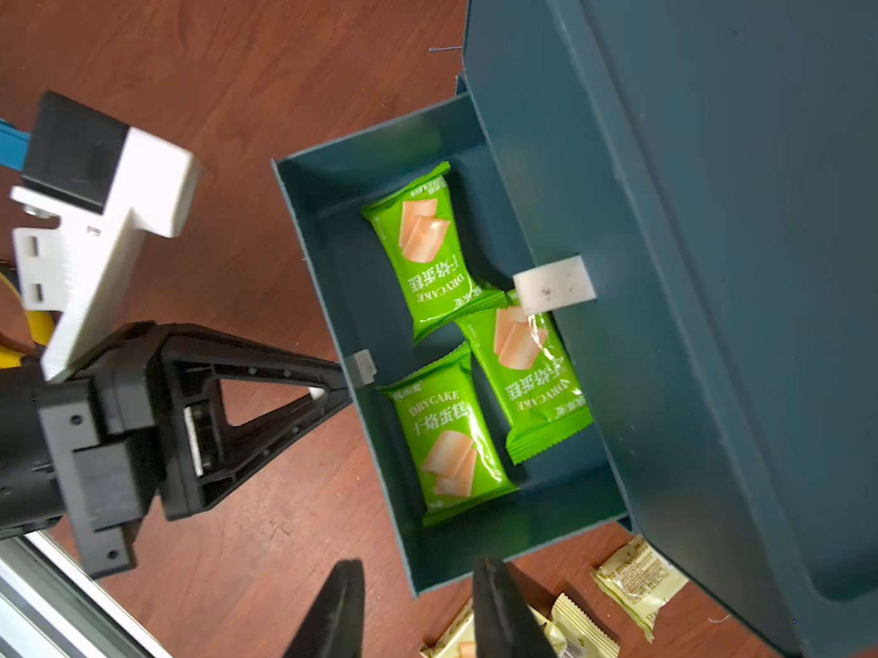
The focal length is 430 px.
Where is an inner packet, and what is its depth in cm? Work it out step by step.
Pixel: (410, 219)
Opposite edges: (405, 187), (456, 314)
Apparent size = √((456 - 405)² + (314 - 187)²) = 137 px
Physical size ≈ 8.3 cm
Depth = focal length · physical size / apparent size = 430 · 8.3 / 137 = 26.1 cm
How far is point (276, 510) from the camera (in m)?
0.314
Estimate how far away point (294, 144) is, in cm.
32.6
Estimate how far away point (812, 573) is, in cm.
9.2
